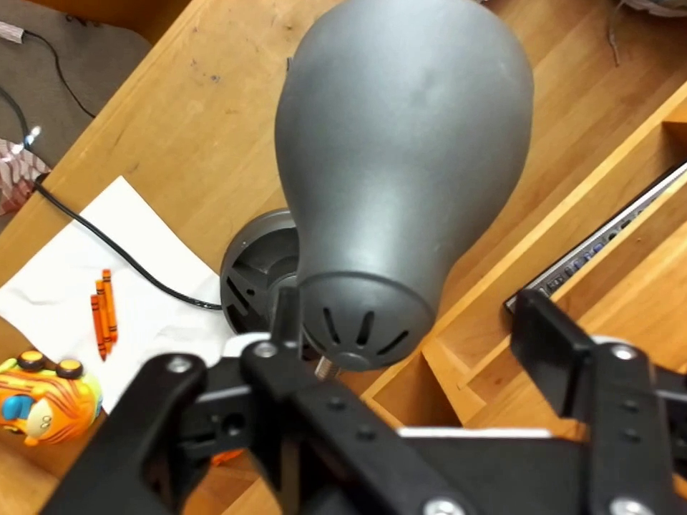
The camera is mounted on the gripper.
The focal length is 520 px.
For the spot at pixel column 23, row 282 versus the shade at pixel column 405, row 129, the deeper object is the spot at pixel column 23, row 282.
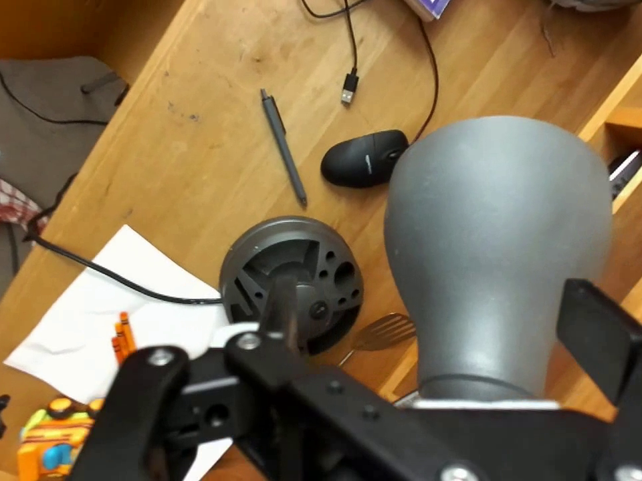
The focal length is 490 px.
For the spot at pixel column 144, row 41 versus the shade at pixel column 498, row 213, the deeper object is the spot at pixel column 144, row 41.
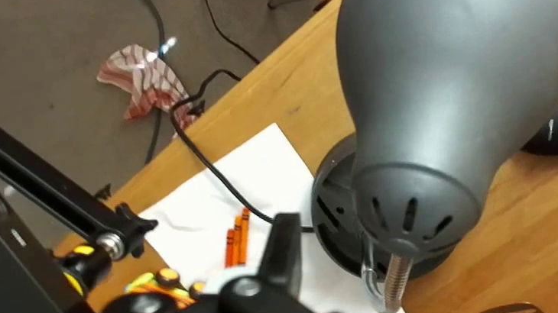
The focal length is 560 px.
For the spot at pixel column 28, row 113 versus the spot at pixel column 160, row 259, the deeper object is the spot at pixel column 28, row 113.
